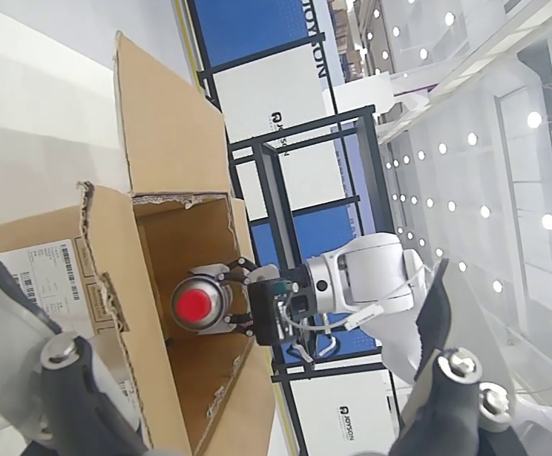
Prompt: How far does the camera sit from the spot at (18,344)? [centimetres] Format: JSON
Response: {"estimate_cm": 8.1}

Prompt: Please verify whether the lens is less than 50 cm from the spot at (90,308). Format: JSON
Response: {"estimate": true}

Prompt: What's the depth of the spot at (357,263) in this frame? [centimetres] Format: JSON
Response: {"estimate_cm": 45.9}

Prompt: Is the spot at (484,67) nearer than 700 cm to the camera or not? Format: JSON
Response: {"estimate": true}

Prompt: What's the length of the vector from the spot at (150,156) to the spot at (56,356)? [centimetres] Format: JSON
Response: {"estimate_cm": 24.4}

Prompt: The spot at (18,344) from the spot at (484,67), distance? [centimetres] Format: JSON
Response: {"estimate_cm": 611.4}

